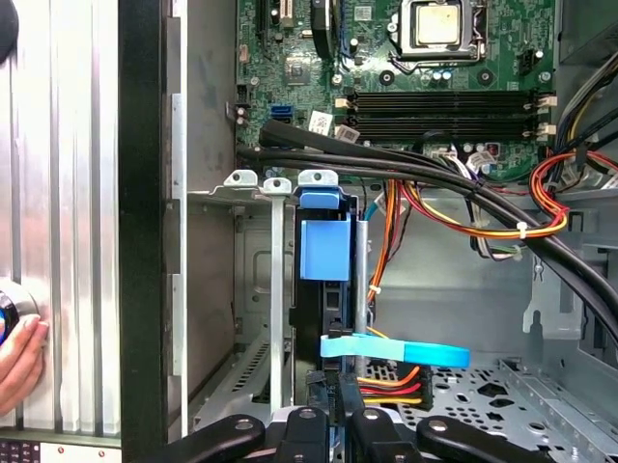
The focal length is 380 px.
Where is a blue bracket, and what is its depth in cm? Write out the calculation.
Pixel: (445, 356)
Opposite edges: (320, 343), (470, 355)
Span in pixels = sqrt((470 - 320)^2 + (355 - 343)^2) = 150 px
Physical span: about 6.6 cm
Distance = focal length * physical span / span in pixels = 380 * 6.6 / 150 = 16.7 cm
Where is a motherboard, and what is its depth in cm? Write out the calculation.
Pixel: (419, 74)
Opposite edges: (238, 90), (550, 90)
Span in pixels = 550 - 238 = 312 px
Physical span: about 24.3 cm
Distance = focal length * physical span / span in pixels = 380 * 24.3 / 312 = 29.6 cm
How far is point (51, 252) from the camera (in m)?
0.350
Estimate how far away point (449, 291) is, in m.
0.318
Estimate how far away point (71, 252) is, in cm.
34.7
